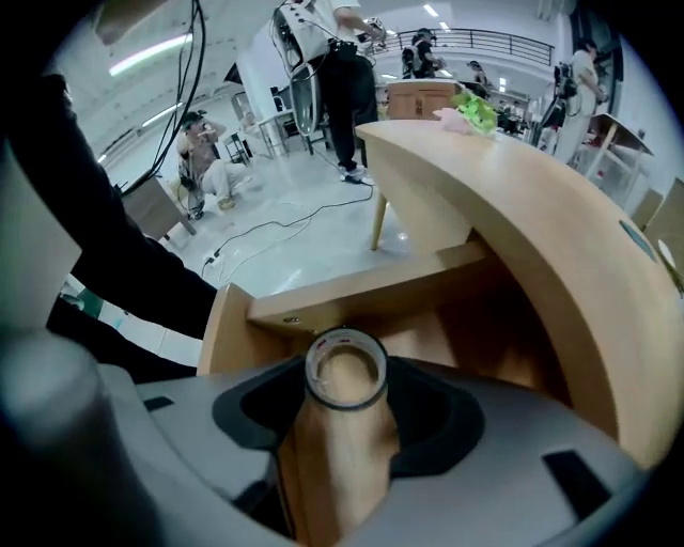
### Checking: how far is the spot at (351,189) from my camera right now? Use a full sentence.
Along the camera's viewing axis, the spot at (351,189) is 109.4 centimeters out.

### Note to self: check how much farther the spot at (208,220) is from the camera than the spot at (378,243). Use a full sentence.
Subtracting the depth of the spot at (378,243) from that of the spot at (208,220) gives 57.4 centimeters.

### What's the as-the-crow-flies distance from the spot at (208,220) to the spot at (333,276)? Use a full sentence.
The estimated distance from the spot at (333,276) to the spot at (208,220) is 160.0 centimeters.

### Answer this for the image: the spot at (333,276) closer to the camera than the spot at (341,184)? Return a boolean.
true

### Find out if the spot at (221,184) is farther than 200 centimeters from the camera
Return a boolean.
false

